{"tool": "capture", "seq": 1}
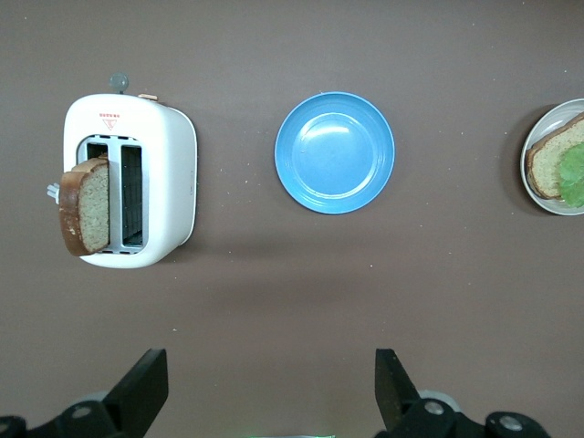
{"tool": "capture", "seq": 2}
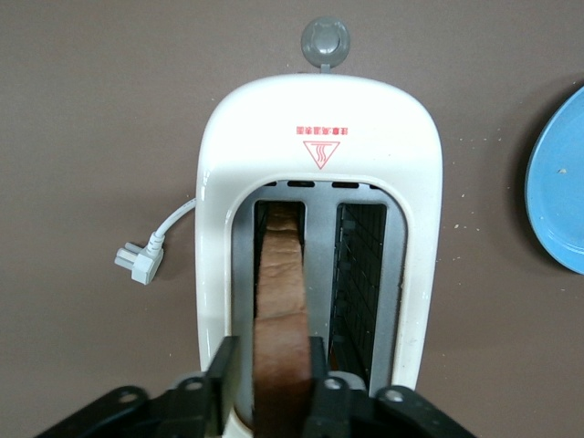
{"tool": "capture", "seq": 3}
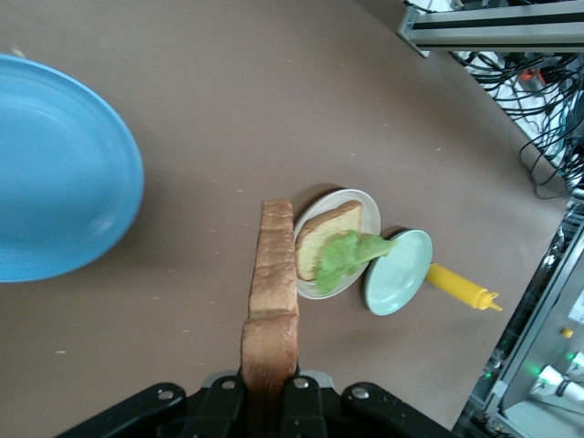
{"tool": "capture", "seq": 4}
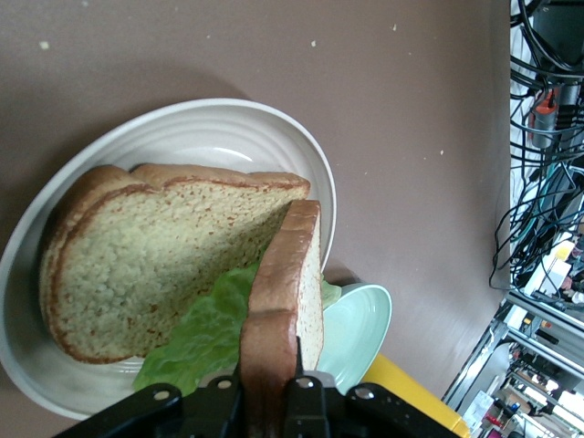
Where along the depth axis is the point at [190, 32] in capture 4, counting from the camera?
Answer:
It's 16.8 cm away.
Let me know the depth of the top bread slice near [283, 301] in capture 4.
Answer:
The camera is 13.5 cm from the top bread slice near [283, 301] in capture 4.
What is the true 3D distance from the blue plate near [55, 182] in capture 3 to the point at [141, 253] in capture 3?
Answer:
It's about 12.3 cm.
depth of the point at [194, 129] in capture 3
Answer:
About 40.7 cm from the camera.
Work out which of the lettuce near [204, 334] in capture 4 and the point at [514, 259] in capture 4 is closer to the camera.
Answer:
The lettuce near [204, 334] in capture 4.
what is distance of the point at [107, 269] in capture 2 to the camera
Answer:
34.7 cm or so.
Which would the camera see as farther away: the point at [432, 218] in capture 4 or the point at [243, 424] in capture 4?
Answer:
The point at [432, 218] in capture 4, by depth.
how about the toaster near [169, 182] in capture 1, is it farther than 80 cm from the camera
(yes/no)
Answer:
No
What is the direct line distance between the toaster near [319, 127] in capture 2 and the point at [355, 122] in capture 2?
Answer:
roughly 1.7 cm
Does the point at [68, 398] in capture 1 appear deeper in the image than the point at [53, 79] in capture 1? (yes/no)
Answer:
Yes
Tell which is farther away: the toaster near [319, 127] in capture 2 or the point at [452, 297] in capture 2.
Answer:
The point at [452, 297] in capture 2 lies farther out.
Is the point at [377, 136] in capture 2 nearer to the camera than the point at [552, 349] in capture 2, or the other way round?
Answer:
The point at [377, 136] in capture 2.
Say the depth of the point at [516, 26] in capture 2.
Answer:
I'd estimate 30.7 cm.
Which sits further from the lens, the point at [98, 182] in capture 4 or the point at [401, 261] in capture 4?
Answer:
It's the point at [401, 261] in capture 4.
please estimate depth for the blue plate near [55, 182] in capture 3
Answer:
Its depth is about 33.7 cm.
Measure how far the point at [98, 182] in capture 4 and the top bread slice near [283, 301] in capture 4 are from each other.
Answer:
approx 9.3 cm
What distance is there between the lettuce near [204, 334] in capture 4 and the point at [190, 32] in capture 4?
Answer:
15.0 cm
